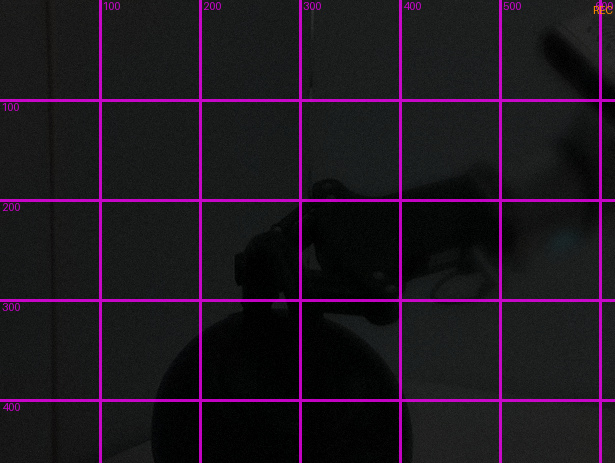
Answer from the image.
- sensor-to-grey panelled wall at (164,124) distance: 69.3 centimeters
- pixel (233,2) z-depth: 77.8 centimeters
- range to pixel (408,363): 91.5 centimeters
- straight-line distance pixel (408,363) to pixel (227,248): 25.6 centimeters
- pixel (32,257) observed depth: 56.8 centimeters
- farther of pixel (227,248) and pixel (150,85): pixel (227,248)
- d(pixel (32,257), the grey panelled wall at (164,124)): 17.8 centimeters
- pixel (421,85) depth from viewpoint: 88.0 centimeters
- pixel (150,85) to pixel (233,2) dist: 15.2 centimeters
